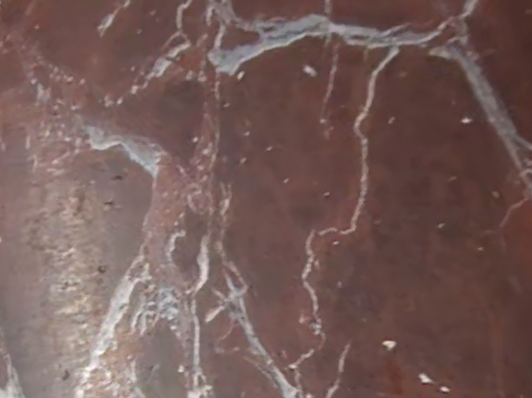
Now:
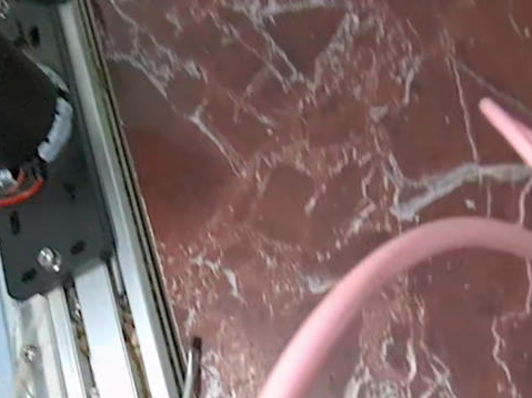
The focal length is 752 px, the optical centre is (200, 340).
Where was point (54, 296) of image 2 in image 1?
out of view
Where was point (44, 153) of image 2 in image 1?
out of view
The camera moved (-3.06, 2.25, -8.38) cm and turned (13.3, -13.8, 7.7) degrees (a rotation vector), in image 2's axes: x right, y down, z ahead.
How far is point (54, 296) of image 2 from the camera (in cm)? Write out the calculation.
Match in image 1: out of view, so can't triangulate
Estimated depth ≈ 43.2 cm
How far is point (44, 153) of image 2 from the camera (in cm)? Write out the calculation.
Match in image 1: out of view, so can't triangulate
Estimated depth ≈ 43.8 cm
